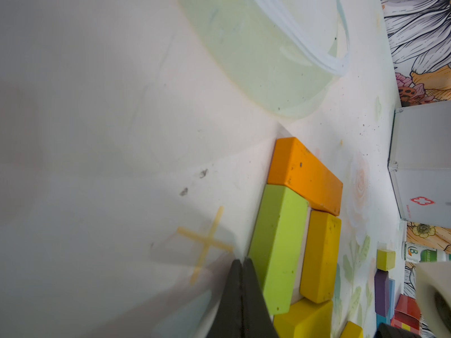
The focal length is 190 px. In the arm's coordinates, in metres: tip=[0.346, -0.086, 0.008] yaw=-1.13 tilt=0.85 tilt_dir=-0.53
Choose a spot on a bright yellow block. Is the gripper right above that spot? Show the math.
Bright yellow block: pixel (304, 318)
Spot straight below the gripper: (238, 267)
Offset right in the image ≈ 0.042 m
Offset up in the image ≈ -0.040 m
Image right, in the arm's axes = (cos(yaw), sin(yaw)) = (cos(-1.13), sin(-1.13)) = (0.427, -0.904)
Image up, in the arm's axes = (-sin(yaw), cos(yaw)) = (0.904, 0.427)
Move = offset right × image right + offset up × image up = 0.042 × (0.427, -0.904) + (-0.040) × (0.904, 0.427) = (-0.018, -0.055) m
New position = tip + move = (0.346, -0.086) + (-0.018, -0.055) = (0.328, -0.141) m
Distance to move = √((-0.018)² + (-0.055)²) = 0.058 m
Lined up (within 0.02 m)? 0.058 ≥ 0.02, so no
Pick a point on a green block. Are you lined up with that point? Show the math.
Green block: pixel (277, 249)
Spot straight below the gripper: (238, 267)
Offset right in the image ≈ 0.016 m
Offset up in the image ≈ 0.009 m
Image right, in the arm's axes = (cos(yaw), sin(yaw)) = (cos(-1.13), sin(-1.13)) = (0.427, -0.904)
Image up, in the arm's axes = (-sin(yaw), cos(yaw)) = (0.904, 0.427)
Move = offset right × image right + offset up × image up = 0.016 × (0.427, -0.904) + 0.009 × (0.904, 0.427) = (0.015, -0.011) m
New position = tip + move = (0.346, -0.086) + (0.015, -0.011) = (0.361, -0.097) m
Distance to move = √(0.015² + (-0.011)²) = 0.019 m
Lined up (within 0.02 m)? 0.019 < 0.02, so yes
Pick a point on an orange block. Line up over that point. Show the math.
Orange block: pixel (304, 175)
Spot straight below the gripper: (238, 267)
Offset right in the image ≈ 0.044 m
Offset up in the image ≈ 0.043 m
Image right, in the arm's axes = (cos(yaw), sin(yaw)) = (cos(-1.13), sin(-1.13)) = (0.427, -0.904)
Image up, in the arm's axes = (-sin(yaw), cos(yaw)) = (0.904, 0.427)
Move = offset right × image right + offset up × image up = 0.044 × (0.427, -0.904) + 0.043 × (0.904, 0.427) = (0.058, -0.021) m
New position = tip + move = (0.346, -0.086) + (0.058, -0.021) = (0.404, -0.107) m
Distance to move = √(0.058² + (-0.021)²) = 0.062 m
Already lined up (within 0.02 m)? 0.062 ≥ 0.02, so no
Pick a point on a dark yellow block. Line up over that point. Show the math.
Dark yellow block: pixel (320, 257)
Spot straight below the gripper: (238, 267)
Offset right in the image ≈ 0.071 m
Offset up in the image ≈ -0.014 m (measured in the arm's xy plane; from this camera angle, the point appears above the landing spot)
Image right, in the arm's axes = (cos(yaw), sin(yaw)) = (cos(-1.13), sin(-1.13)) = (0.427, -0.904)
Image up, in the arm's axes = (-sin(yaw), cos(yaw)) = (0.904, 0.427)
Move = offset right × image right + offset up × image up = 0.071 × (0.427, -0.904) + (-0.014) × (0.904, 0.427) = (0.018, -0.070) m
New position = tip + move = (0.346, -0.086) + (0.018, -0.070) = (0.364, -0.156) m
Distance to move = √(0.018² + (-0.070)²) = 0.072 m
Already lined up (within 0.02 m)? 0.072 ≥ 0.02, so no
